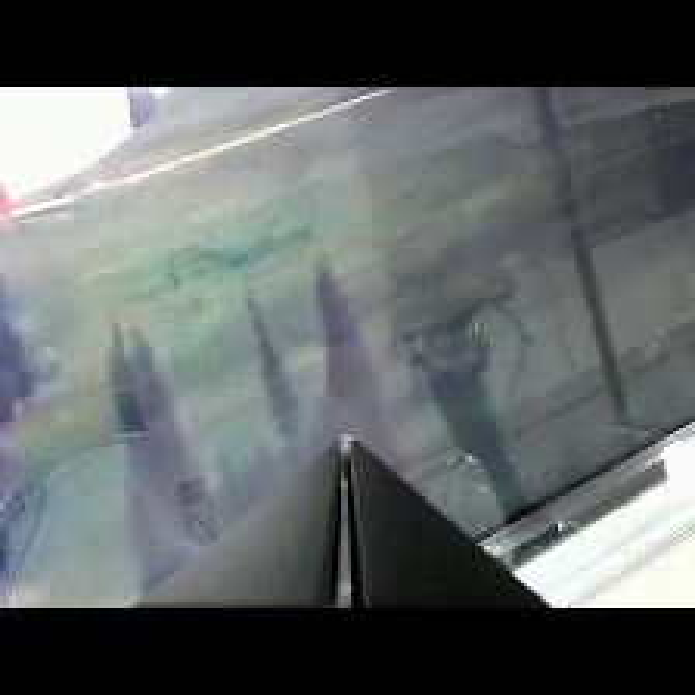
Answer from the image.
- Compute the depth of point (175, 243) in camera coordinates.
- roughly 32.6 centimeters
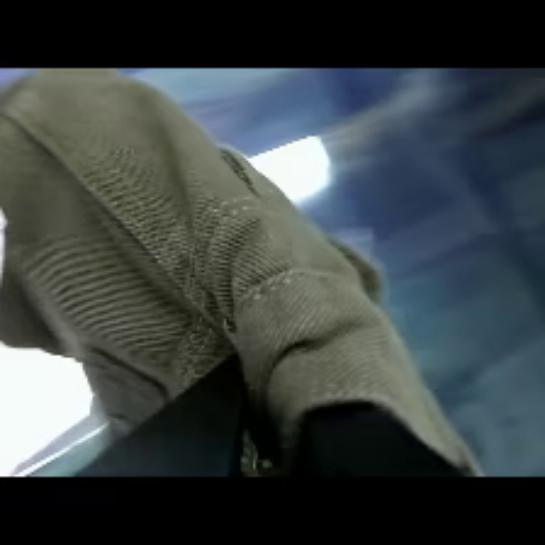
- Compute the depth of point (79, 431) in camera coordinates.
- roughly 34.5 centimeters
